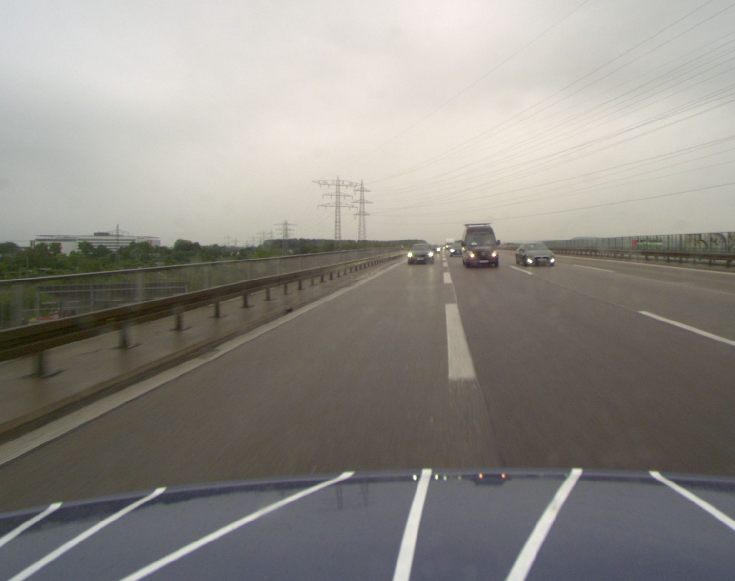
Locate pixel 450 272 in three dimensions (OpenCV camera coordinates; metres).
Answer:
(4.47, -0.94, 22.75)

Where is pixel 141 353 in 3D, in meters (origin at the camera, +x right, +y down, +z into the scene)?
(-3.29, 0.90, 7.28)

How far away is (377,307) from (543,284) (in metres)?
6.80

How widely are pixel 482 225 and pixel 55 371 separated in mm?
28942

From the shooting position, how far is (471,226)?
31936 millimetres

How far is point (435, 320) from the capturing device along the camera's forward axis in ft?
30.9

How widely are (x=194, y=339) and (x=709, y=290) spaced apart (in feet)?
43.8

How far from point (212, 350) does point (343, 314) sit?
384 cm

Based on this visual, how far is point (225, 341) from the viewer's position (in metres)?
8.12

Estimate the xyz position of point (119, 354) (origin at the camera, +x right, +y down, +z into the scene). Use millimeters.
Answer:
(-3445, 875, 6986)

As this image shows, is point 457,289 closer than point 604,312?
No

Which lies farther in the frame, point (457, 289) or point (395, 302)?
point (457, 289)

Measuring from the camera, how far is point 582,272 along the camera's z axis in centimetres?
1944

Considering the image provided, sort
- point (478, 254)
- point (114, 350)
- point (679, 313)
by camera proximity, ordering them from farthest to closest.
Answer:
point (478, 254) → point (679, 313) → point (114, 350)

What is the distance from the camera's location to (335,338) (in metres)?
8.31

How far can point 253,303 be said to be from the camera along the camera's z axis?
12.5 meters

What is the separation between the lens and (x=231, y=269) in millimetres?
12150

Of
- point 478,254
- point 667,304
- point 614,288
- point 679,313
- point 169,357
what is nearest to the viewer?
point 169,357

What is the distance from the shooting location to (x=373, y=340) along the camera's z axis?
7854 mm

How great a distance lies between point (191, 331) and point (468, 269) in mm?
18349

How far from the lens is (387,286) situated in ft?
57.5

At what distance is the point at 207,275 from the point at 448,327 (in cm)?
586
